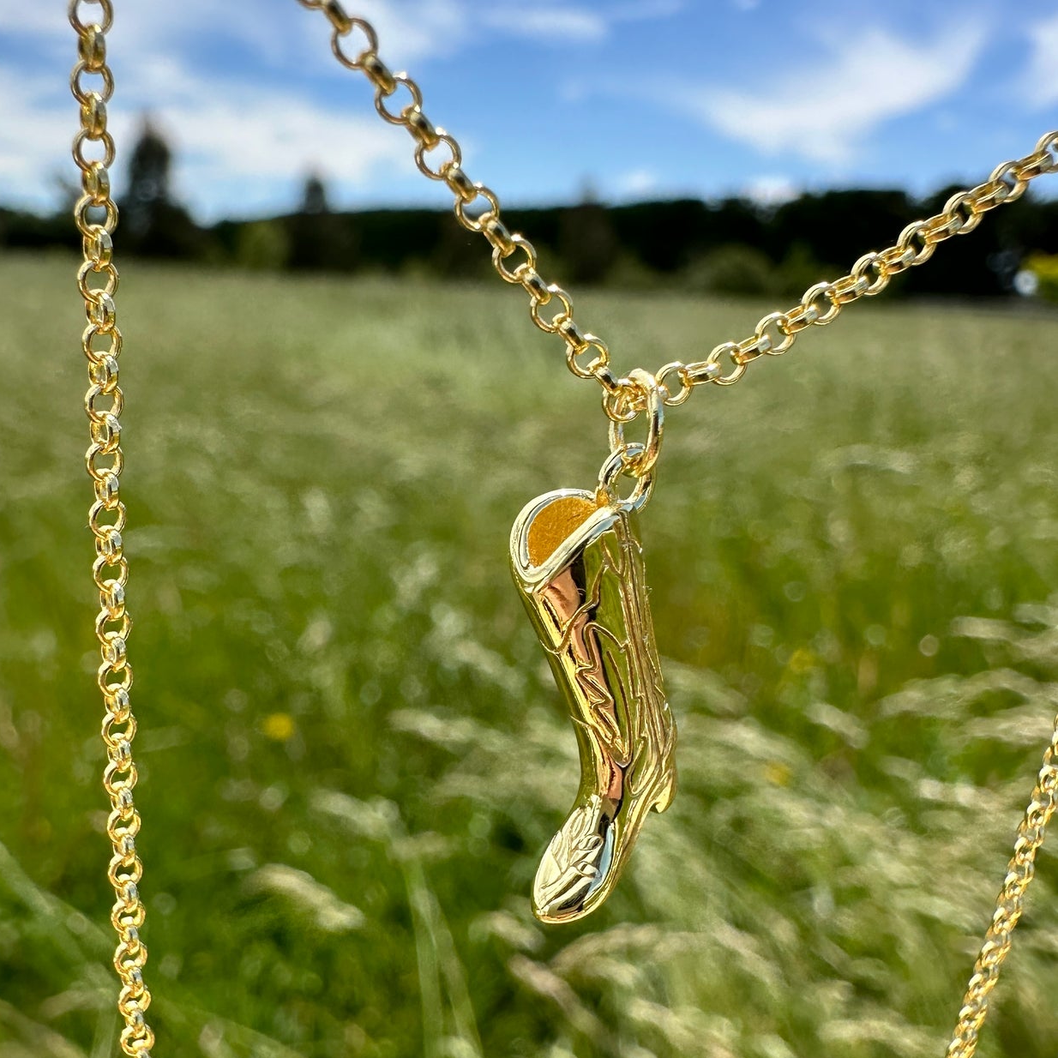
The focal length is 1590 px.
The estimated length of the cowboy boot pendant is 2 centimeters.
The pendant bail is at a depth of 8 centimeters.
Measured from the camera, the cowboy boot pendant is 7 centimeters away.
